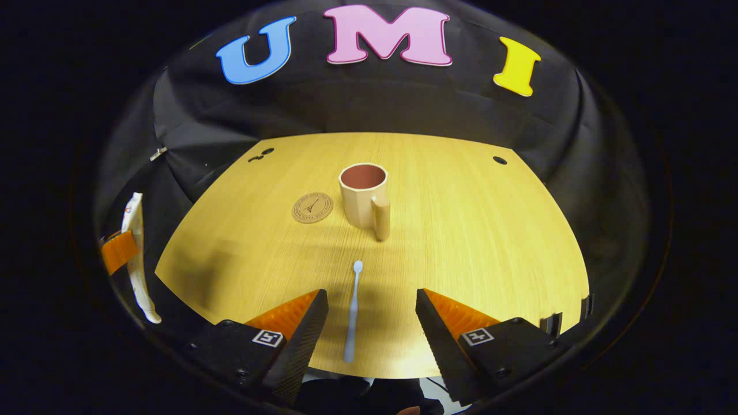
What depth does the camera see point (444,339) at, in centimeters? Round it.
It's about 7 cm away.
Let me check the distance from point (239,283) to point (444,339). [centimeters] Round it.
Roughly 32 cm.
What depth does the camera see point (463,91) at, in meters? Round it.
About 0.40 m from the camera.
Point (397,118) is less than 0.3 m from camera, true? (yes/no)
no
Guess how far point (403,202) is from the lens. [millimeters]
Approximately 368 mm.
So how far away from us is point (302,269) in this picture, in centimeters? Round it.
It's 27 cm away.
